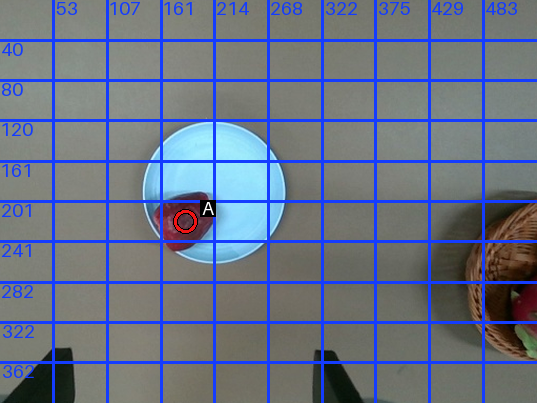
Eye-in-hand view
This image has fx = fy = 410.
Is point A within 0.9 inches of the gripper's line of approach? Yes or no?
no
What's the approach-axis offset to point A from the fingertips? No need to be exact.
Estimated 14 inches.
